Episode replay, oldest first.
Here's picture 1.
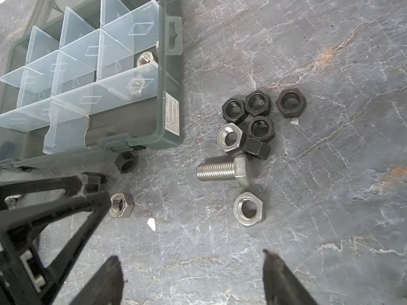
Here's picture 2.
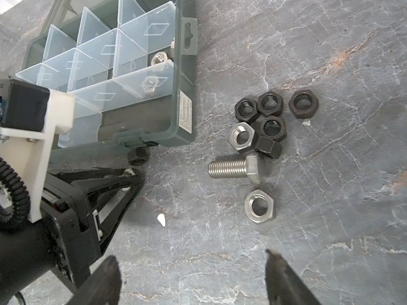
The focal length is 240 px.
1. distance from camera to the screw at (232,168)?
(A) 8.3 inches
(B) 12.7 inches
(A)
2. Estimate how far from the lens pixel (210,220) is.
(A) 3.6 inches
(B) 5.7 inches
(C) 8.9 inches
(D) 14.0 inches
(C)
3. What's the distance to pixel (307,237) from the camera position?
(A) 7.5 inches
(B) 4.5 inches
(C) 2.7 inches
(A)
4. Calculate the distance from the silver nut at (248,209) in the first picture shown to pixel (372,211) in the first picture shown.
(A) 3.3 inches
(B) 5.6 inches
(A)
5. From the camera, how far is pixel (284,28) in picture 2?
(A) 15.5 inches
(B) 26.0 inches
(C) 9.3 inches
(C)
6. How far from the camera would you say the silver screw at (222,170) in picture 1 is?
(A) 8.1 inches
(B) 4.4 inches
(A)
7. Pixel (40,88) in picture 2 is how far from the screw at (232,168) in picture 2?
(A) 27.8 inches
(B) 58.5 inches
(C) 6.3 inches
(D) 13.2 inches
(C)
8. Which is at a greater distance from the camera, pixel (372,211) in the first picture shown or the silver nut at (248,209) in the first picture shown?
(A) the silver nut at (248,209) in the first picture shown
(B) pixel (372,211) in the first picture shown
(A)
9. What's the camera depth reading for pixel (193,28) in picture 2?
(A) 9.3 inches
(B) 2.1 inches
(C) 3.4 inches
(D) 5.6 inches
(A)
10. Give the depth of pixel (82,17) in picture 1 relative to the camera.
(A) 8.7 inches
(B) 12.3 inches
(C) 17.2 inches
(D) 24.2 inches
(B)
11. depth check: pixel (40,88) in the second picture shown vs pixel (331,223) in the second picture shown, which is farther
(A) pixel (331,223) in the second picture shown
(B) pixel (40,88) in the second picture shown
(A)
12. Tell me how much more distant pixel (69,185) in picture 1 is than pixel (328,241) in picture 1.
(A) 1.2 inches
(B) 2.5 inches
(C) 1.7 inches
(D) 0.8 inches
(C)
